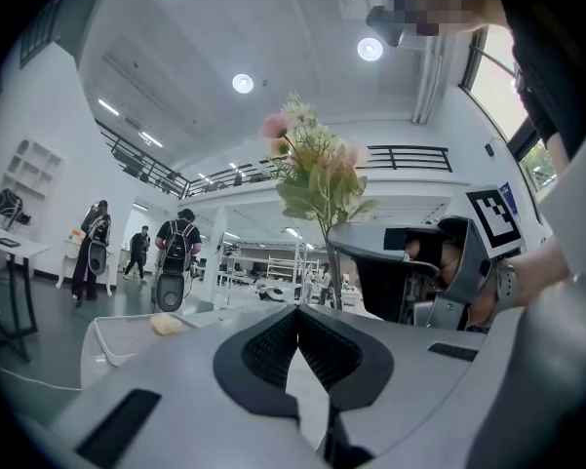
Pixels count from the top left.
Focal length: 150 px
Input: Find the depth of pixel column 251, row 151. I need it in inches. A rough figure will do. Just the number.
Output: 166
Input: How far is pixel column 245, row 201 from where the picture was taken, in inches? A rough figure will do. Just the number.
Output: 121
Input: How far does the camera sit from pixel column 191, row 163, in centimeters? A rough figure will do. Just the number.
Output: 465
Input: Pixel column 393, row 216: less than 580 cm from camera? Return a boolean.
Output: True
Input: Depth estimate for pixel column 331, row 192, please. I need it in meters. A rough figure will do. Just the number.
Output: 0.17
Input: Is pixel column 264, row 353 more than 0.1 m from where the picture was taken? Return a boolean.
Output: False
